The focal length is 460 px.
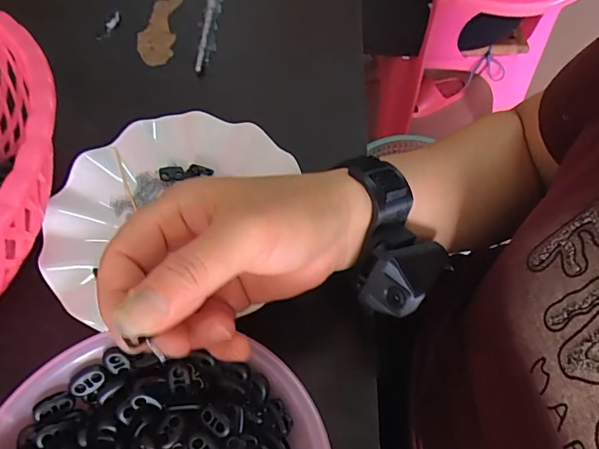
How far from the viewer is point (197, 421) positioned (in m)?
0.269

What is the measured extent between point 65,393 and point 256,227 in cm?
16.9

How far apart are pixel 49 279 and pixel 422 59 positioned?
35.36 inches

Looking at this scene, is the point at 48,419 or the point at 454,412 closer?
the point at 48,419

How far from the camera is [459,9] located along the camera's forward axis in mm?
905

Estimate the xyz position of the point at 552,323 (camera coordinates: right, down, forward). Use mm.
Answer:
(123, 48, 213)

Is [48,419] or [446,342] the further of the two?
[446,342]

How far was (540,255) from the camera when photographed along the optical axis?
23.0 centimetres

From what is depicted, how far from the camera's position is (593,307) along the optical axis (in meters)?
0.195

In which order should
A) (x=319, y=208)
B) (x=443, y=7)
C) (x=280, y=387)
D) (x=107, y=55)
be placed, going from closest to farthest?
(x=319, y=208), (x=280, y=387), (x=107, y=55), (x=443, y=7)

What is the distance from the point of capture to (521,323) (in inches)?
9.19

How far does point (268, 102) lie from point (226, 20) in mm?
102

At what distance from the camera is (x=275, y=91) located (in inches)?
21.40

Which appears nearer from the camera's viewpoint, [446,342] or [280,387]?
[280,387]

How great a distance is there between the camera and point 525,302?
0.232 meters

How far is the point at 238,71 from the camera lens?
1.636ft

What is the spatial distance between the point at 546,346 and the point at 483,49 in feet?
3.169

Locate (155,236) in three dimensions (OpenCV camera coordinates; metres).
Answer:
(-0.065, 0.006, 0.215)

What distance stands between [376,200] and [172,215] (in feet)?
0.351

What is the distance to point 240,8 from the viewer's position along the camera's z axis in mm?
504

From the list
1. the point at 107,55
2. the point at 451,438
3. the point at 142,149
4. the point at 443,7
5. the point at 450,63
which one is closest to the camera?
the point at 451,438

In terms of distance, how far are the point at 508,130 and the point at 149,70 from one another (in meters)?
0.340

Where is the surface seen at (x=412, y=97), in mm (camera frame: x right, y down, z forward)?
(270, -298, 1105)
